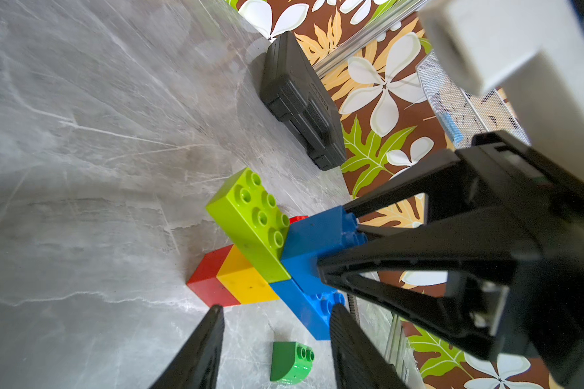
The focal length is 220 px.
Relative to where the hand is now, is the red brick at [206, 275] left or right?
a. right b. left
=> b. left
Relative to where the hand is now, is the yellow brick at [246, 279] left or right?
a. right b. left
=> b. left
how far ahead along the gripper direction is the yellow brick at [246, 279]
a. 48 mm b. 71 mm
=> a. 48 mm
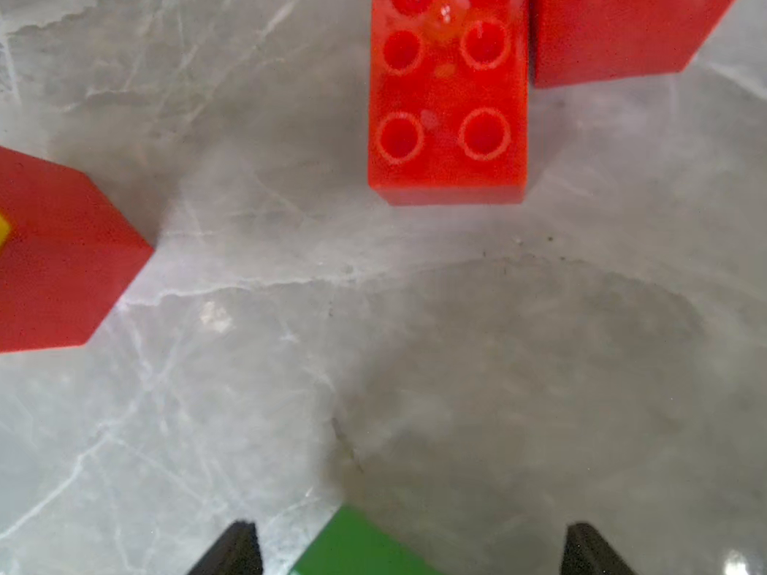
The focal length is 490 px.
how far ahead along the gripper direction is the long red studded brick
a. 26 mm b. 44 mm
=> b. 44 mm
